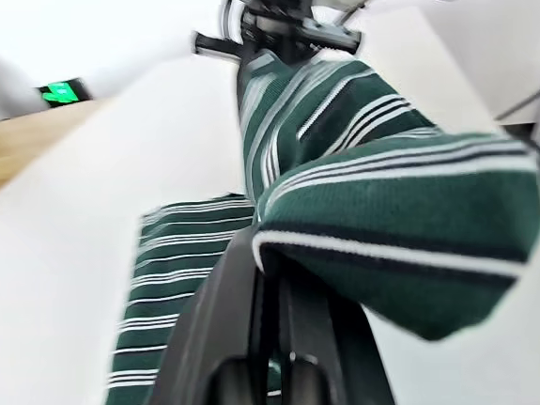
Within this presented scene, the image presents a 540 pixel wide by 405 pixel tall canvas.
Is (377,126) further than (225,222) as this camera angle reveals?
No

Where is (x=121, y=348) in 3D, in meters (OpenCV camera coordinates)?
(-0.105, 0.104, 0.203)

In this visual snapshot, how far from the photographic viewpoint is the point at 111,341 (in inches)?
8.25

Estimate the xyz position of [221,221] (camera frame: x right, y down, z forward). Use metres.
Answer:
(-0.048, 0.019, 0.280)

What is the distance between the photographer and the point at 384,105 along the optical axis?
0.334ft

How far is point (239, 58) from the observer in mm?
211

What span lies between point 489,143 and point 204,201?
10.98 inches

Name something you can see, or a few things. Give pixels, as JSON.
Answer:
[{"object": "hem", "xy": [393, 257]}]

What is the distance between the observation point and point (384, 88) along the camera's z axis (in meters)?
0.11

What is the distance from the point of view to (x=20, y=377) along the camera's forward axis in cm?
20.4

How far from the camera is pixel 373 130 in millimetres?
99

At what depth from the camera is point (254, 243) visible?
65 mm

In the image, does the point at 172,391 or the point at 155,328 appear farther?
the point at 155,328

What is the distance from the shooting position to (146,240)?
285 mm

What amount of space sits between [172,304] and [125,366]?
48 mm

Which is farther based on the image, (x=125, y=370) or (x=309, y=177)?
(x=125, y=370)

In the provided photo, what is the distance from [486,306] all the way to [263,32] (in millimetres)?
203

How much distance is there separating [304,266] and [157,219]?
275 millimetres
